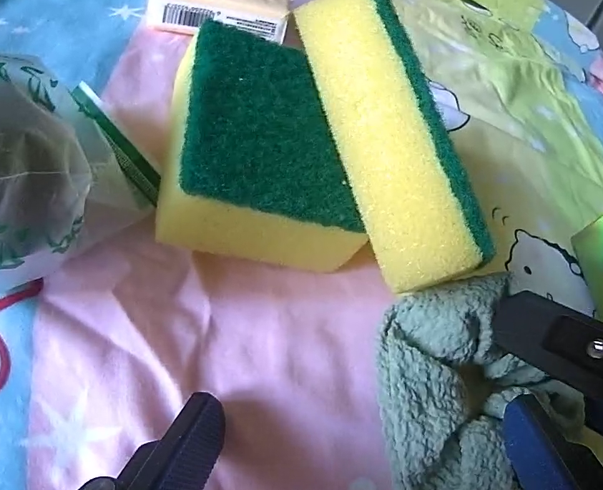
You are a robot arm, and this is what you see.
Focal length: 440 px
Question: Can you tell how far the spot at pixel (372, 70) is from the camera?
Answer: Its depth is about 0.106 metres.

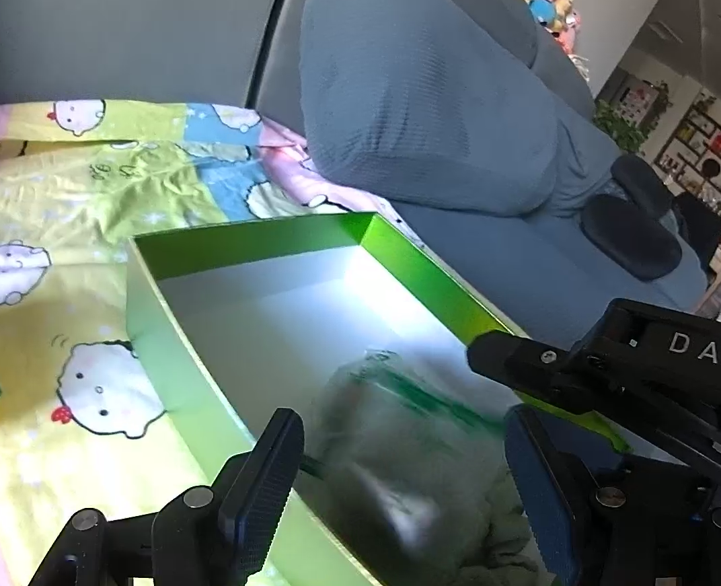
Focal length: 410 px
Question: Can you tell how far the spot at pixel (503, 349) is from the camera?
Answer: Its depth is about 0.130 metres.

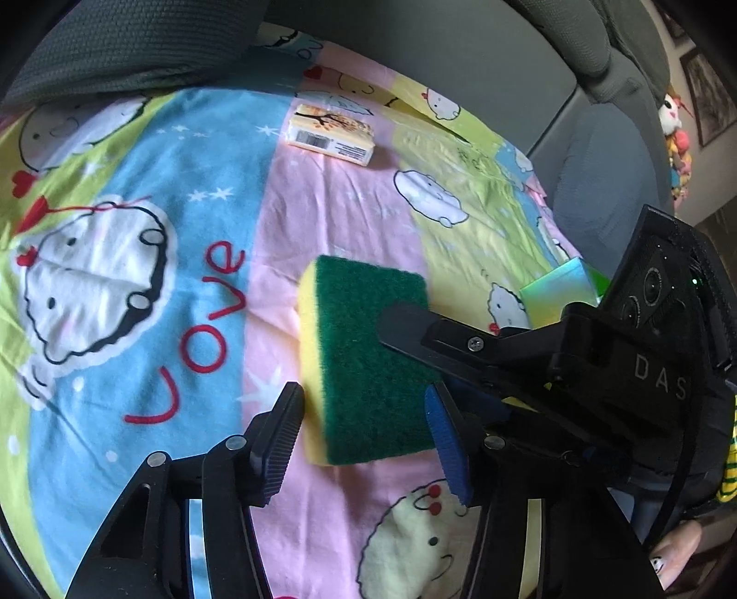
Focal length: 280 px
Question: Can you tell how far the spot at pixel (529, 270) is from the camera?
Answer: Its depth is about 0.274 metres.

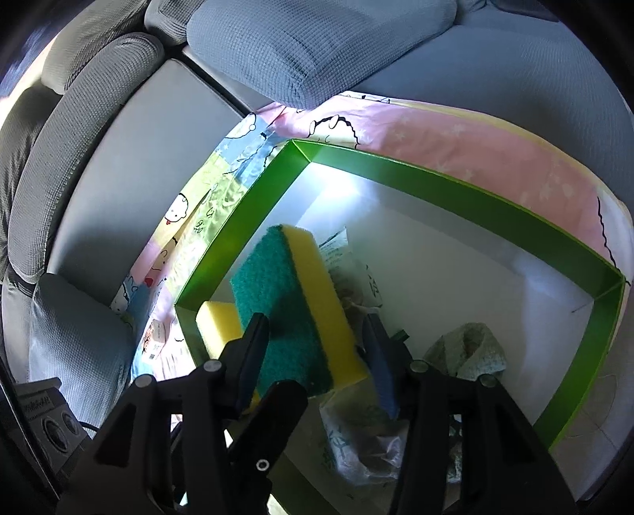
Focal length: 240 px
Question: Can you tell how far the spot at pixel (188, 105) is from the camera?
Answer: Its depth is about 0.390 metres.

